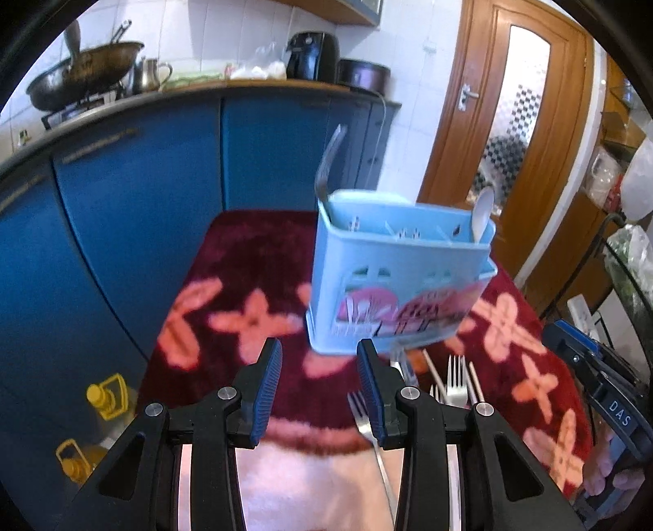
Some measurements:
the white spoon @ (482, 217) distance from viewpoint (centimetres): 23
more remote of the spot at (322, 353) and the metal fork @ (323, 174): spot at (322, 353)
distance camera to the light blue plastic utensil holder @ (392, 286) (centimetres): 19
